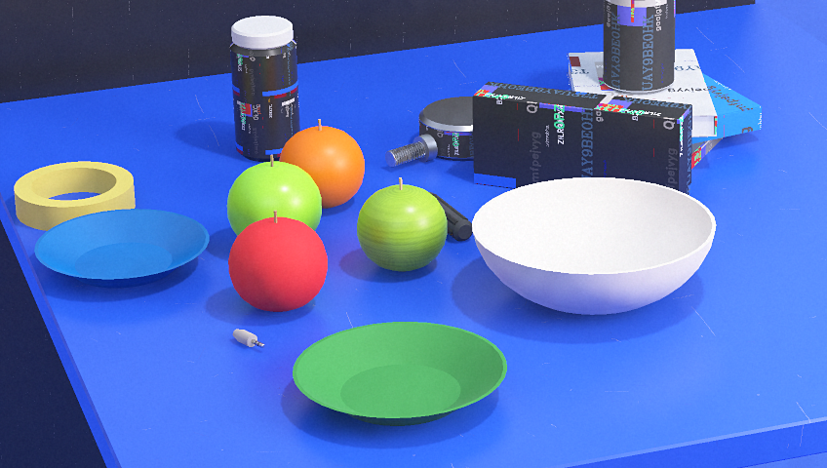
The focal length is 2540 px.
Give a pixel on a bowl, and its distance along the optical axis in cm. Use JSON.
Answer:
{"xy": [594, 242], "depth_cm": 213.2}

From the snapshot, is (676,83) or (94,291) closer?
(94,291)

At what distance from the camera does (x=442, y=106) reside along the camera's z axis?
7.806 feet

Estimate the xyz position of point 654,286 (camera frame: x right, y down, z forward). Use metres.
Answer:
(0.189, 0.041, 1.985)

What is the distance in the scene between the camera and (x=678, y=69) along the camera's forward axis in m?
2.391

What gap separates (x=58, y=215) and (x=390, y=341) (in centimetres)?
39.5

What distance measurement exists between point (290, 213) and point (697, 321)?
1.172 feet

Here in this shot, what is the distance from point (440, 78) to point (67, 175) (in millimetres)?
439

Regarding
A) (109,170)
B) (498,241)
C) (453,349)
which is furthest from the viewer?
(109,170)

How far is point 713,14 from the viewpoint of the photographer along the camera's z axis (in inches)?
106.75

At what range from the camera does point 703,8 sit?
277.8cm

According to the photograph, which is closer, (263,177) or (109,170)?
(263,177)

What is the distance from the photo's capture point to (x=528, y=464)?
1.812 m

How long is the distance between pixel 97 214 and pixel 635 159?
47.2 cm

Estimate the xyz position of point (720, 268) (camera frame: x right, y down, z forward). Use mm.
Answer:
(255, 29, 2112)

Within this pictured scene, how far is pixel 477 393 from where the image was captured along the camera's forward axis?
1.886 metres

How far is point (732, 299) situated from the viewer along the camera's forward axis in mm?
2055

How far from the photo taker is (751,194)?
7.398 feet
